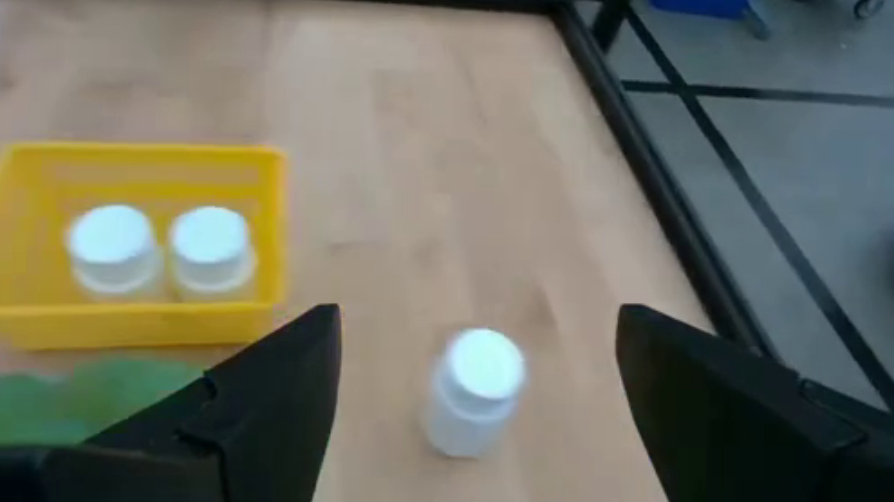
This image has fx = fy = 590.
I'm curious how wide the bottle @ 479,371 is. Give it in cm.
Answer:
4.0cm wide.
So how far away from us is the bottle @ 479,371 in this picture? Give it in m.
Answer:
That's 0.267m.
